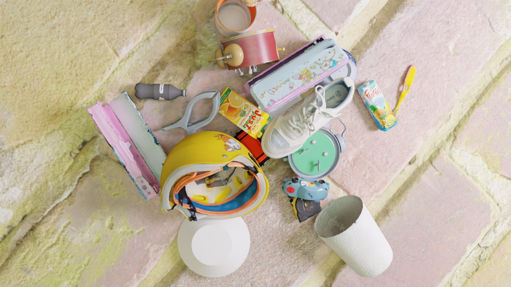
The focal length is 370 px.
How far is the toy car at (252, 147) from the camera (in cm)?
84.8
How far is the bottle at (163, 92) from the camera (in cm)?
81.0
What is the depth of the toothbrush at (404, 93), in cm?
89.3
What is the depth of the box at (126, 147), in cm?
79.6
